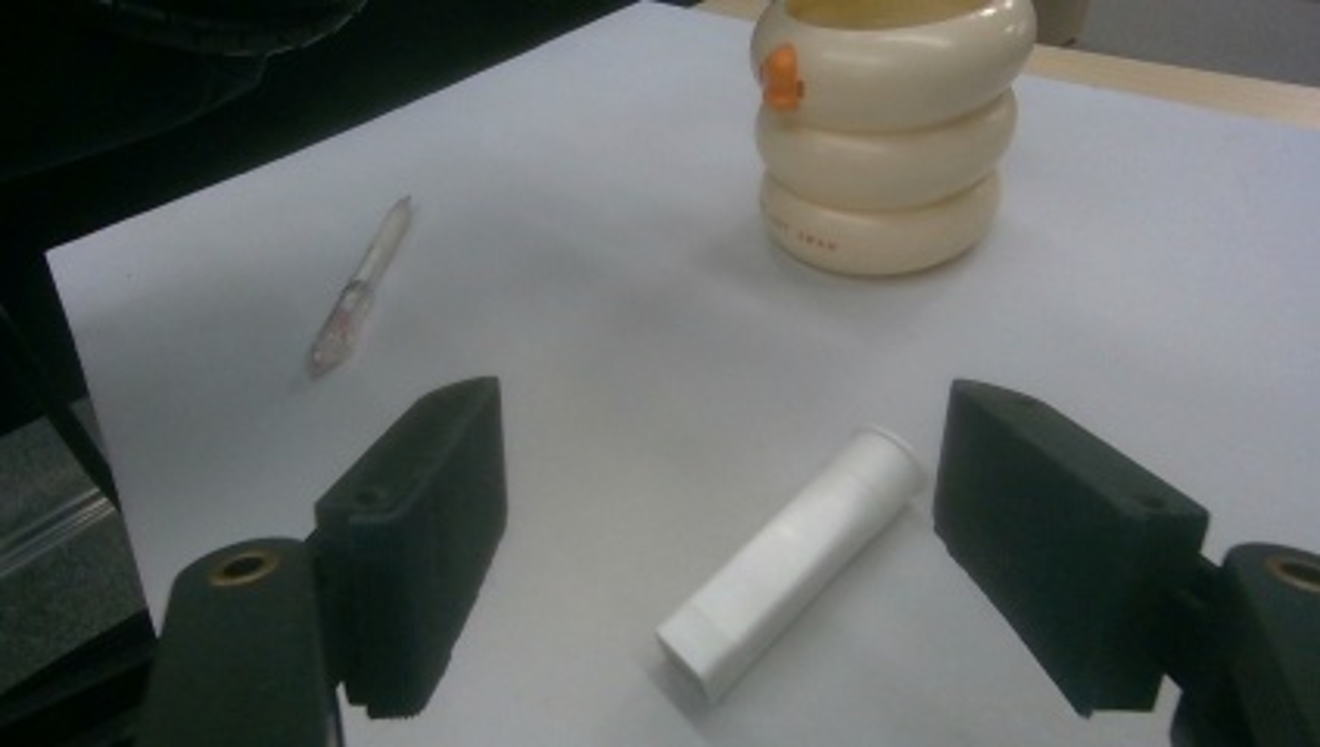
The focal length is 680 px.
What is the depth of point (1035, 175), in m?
0.326
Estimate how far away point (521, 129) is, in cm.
45.1
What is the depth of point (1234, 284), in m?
0.255
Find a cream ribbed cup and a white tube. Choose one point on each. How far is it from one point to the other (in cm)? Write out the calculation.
Cream ribbed cup: at (885, 132), depth ≈ 23.9 cm
White tube: at (795, 561), depth ≈ 17.9 cm
Difference in the image plane ≈ 14.3 cm
Depth difference = 23.9 − 17.9 = 6.0 cm
Straight-line distance = √(difference in the image plane² + depth difference²) = √(14.3² + 6.0²) = 15.5 cm
